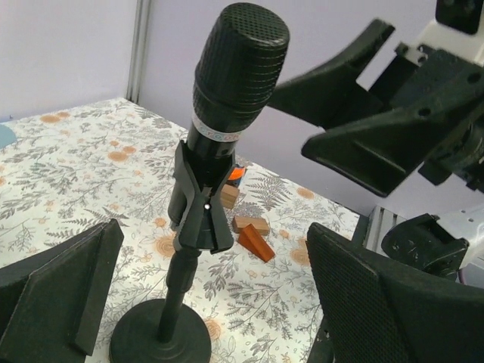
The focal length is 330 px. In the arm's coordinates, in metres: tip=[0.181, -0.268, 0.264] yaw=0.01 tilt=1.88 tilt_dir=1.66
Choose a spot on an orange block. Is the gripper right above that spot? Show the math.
Orange block: pixel (252, 241)
Spot straight below the gripper: below the image
Offset right in the image ≈ 0.121 m
Offset up in the image ≈ 0.279 m
Image right, in the arm's axes = (cos(yaw), sin(yaw)) = (cos(0.01), sin(0.01)) = (1.000, 0.010)
Image up, in the arm's axes = (-sin(yaw), cos(yaw)) = (-0.010, 1.000)
Move = offset right * image right + offset up * image up = 0.121 * (1.000, 0.010) + 0.279 * (-0.010, 1.000) = (0.118, 0.280) m
New position = tip + move = (0.181, -0.268) + (0.118, 0.280) = (0.299, 0.012) m
Length of the move = sqrt(0.118^2 + 0.280^2) = 0.304 m
Lined up (within 0.02 m)? 0.304 >= 0.02, so no
